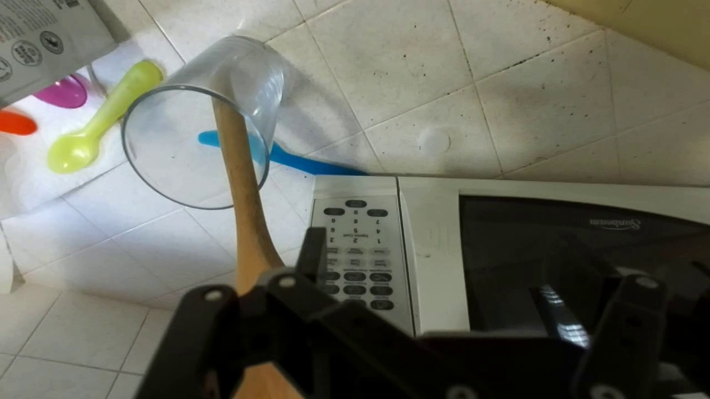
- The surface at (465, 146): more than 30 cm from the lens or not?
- yes
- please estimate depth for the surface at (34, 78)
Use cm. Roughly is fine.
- 25 cm
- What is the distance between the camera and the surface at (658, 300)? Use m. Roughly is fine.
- 0.11 m
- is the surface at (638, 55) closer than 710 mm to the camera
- yes
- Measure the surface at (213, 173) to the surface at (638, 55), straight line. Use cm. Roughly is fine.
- 36 cm
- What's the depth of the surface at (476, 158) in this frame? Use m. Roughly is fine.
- 0.41 m
